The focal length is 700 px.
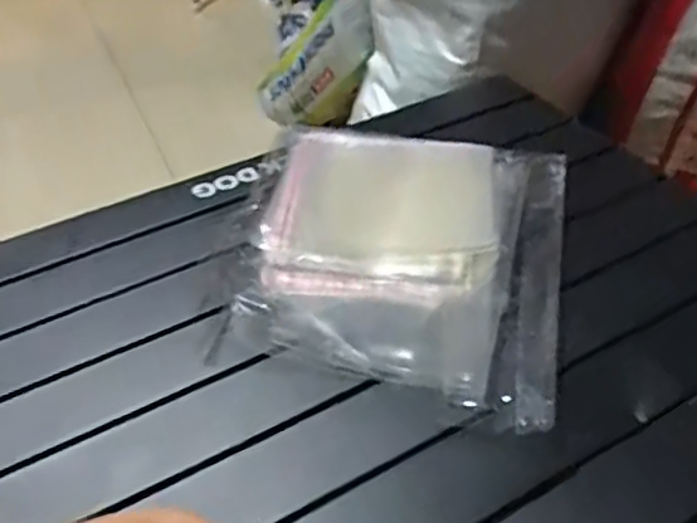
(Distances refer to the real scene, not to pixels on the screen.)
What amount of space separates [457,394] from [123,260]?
0.287 m

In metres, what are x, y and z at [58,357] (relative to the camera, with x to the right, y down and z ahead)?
(-0.203, 0.067, 0.491)

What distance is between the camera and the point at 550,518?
39.4 cm

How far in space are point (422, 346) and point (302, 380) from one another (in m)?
0.084

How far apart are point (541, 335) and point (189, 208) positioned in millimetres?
315

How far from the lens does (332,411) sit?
44.8 centimetres

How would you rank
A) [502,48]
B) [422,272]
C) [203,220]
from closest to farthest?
[422,272] → [203,220] → [502,48]

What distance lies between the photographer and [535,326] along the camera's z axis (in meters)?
0.484

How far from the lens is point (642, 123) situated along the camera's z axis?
0.861 meters

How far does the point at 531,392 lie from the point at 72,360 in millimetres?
311

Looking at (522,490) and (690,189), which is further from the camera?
(690,189)

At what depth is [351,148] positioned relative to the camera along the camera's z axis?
660 millimetres

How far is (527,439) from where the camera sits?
16.68 inches

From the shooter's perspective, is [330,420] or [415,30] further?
[415,30]

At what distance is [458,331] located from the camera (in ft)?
1.586

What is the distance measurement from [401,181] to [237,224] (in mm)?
150

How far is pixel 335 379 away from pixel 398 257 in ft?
0.386

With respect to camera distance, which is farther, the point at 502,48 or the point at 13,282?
the point at 502,48

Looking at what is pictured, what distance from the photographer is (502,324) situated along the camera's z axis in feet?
1.594

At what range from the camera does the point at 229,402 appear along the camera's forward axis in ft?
1.489

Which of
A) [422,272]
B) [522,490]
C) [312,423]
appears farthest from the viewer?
[422,272]

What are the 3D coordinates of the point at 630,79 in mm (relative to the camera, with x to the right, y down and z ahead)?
(337, -217, 839)

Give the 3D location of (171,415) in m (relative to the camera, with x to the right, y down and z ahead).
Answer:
(-0.112, 0.098, 0.447)
